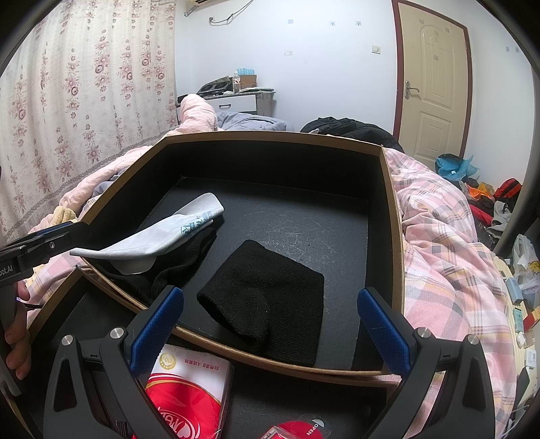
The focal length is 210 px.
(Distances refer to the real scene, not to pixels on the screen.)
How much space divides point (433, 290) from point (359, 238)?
0.335 feet

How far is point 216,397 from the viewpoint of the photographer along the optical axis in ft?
0.307

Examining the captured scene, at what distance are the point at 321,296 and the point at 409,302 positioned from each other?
3.11 inches

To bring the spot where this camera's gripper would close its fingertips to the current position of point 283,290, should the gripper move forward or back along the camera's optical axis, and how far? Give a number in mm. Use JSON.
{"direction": "forward", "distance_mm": 26}

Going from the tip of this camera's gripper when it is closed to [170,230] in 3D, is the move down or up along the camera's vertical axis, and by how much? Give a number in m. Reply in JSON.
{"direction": "up", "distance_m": 0.036}

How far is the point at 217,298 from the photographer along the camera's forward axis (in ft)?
0.414

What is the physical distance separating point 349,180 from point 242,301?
19.4cm

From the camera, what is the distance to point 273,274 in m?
0.162

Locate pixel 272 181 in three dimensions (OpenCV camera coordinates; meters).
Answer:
(0.006, -0.068, 0.287)

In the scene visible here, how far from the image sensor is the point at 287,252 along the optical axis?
8.44 inches

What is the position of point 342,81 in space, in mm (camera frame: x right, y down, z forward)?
(704, -1404, 1492)

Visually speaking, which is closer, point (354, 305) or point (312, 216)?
point (354, 305)

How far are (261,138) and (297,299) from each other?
19.0cm

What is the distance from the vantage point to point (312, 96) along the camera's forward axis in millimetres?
1680

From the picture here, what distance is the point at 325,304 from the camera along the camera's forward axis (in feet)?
0.563

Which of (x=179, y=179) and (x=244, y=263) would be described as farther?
(x=179, y=179)

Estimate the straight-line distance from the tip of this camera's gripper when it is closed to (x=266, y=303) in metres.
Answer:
0.019

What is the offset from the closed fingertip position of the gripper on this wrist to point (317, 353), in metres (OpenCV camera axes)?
(0.038, 0.061, 0.012)

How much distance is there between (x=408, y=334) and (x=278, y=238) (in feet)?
0.572

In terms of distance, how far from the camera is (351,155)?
21.4 centimetres

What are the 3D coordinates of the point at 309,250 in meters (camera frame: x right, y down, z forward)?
(0.043, 0.021, 0.213)

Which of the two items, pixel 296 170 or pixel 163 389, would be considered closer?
pixel 163 389

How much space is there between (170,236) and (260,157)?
0.150 m

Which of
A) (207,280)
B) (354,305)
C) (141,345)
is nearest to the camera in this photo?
(141,345)

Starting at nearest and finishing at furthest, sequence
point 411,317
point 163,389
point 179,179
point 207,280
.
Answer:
point 163,389 → point 411,317 → point 207,280 → point 179,179

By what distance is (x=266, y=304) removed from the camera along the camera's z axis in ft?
0.457

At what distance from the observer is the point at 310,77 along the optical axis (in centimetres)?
156.3
